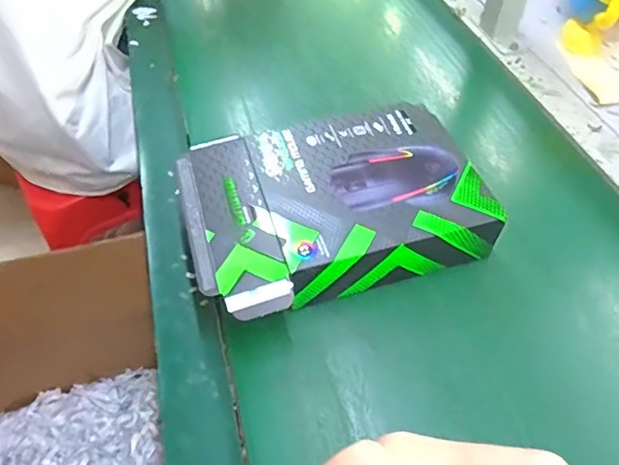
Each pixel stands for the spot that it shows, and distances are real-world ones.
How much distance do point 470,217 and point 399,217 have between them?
56 mm

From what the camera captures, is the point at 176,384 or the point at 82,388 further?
the point at 82,388

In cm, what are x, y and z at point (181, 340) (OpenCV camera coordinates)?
(-10.0, 8.4, 38.6)

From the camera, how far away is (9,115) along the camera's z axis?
0.724 m

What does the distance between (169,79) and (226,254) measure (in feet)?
1.021

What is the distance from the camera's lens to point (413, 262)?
0.402m

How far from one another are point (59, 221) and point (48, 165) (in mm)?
111

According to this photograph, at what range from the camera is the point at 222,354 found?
0.383 m

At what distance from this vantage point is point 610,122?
547 mm

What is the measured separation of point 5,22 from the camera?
0.639 meters

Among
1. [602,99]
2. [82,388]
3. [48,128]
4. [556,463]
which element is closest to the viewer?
[556,463]

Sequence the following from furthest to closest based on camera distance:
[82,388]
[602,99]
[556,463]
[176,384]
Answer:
[82,388] → [602,99] → [176,384] → [556,463]

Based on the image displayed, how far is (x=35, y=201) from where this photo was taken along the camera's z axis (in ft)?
2.803

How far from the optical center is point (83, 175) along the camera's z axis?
0.790 meters

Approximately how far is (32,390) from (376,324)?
88.2cm

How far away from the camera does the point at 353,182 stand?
417 mm

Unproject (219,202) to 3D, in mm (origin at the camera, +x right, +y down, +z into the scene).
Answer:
(-75, -25, 411)

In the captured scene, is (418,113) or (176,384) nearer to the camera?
(176,384)

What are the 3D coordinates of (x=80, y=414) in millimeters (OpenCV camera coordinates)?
(-434, 344, 938)

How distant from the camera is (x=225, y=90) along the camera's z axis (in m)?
0.630

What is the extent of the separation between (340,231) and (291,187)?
6.1 cm

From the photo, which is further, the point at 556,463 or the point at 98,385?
the point at 98,385

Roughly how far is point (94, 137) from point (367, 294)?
533mm
